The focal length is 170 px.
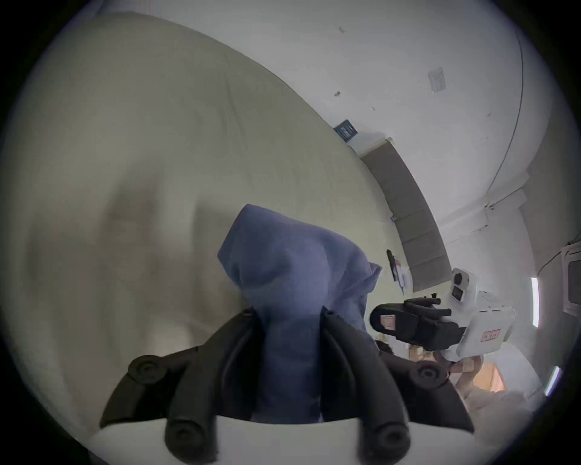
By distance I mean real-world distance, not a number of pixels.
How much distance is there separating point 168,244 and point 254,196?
0.120 meters

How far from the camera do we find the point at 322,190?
37.0cm

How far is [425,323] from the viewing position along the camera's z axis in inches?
5.27

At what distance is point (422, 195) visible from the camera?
0.913 meters

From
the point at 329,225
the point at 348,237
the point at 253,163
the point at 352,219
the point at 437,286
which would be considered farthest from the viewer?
the point at 437,286

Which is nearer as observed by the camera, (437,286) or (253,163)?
(253,163)

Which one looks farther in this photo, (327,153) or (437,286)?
(437,286)

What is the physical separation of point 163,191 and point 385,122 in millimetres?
1502

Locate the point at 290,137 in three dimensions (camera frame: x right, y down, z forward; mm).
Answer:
(0, -224, 362)

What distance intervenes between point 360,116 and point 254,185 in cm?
124.4

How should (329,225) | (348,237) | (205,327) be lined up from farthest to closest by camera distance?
(348,237), (329,225), (205,327)

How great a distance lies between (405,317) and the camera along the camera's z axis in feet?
0.494

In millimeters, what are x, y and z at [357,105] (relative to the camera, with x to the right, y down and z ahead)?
(462, -879, 912)

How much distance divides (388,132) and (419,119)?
0.337 meters

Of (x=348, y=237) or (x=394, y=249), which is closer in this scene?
(x=348, y=237)

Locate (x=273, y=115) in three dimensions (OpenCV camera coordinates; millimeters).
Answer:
(-41, -284, 348)

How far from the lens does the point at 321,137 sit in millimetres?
590

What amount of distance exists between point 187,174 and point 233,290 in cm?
12.3

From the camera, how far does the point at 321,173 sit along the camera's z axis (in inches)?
16.00

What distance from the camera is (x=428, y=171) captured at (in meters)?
1.612

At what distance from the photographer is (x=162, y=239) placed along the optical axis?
0.114m

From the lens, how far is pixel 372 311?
181 millimetres

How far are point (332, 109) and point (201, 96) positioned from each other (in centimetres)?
105.5
